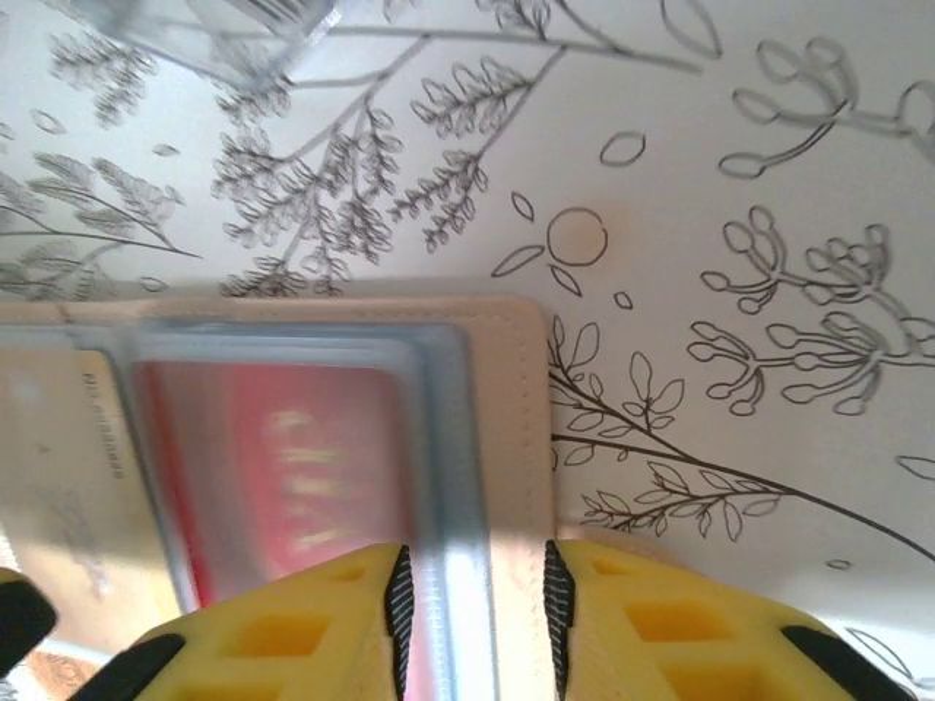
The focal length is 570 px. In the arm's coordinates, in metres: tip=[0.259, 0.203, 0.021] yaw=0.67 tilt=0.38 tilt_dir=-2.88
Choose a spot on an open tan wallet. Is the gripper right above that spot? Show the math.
Open tan wallet: at (514, 424)
Going straight down, the gripper lands at: (496, 535)
Offset right in the picture ≈ 0.003 m
Offset up in the picture ≈ 0.021 m
Picture right, in the arm's axes = (cos(yaw), sin(yaw)) = (cos(0.67), sin(0.67)) = (0.784, 0.621)
Picture up, in the arm's axes = (-sin(yaw), cos(yaw)) = (-0.621, 0.784)
Move = offset right · picture right + offset up · picture up = 0.003 · (0.784, 0.621) + 0.021 · (-0.621, 0.784) = (-0.011, 0.018) m
New position = tip + move = (0.259, 0.203) + (-0.011, 0.018) = (0.248, 0.221) m
Length of the move = √((-0.011)² + 0.018²) = 0.021 m
Lined up (within 0.02 m)? 0.021 ≥ 0.02, so no
